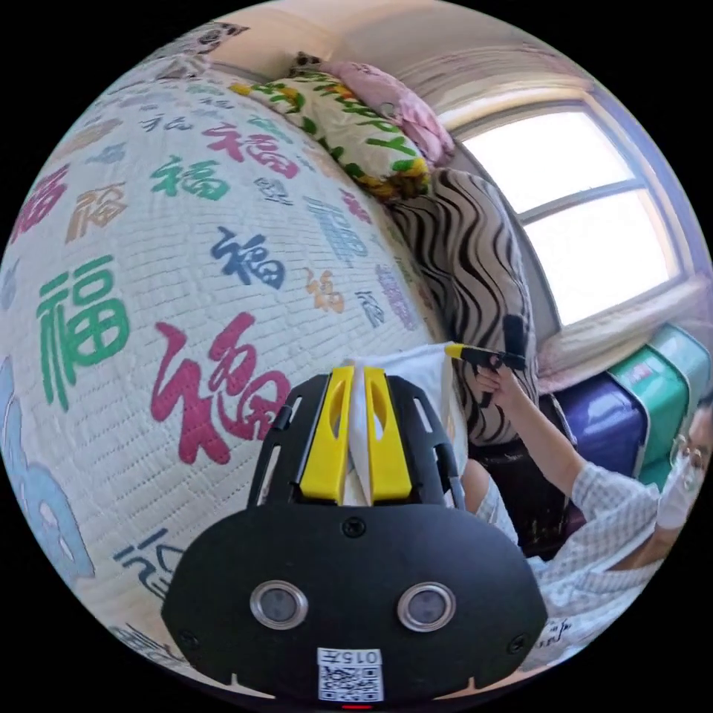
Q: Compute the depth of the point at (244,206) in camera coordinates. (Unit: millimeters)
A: 194 mm
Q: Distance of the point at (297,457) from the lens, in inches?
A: 2.7 in
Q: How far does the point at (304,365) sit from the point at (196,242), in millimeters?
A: 168 mm
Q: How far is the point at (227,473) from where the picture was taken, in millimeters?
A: 123 mm
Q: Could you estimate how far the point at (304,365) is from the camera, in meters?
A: 0.208 m
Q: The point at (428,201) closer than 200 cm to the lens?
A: yes
